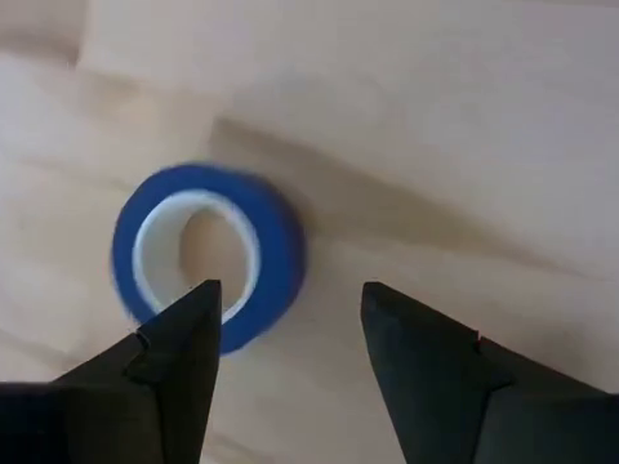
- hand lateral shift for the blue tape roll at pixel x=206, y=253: left: 0.028m
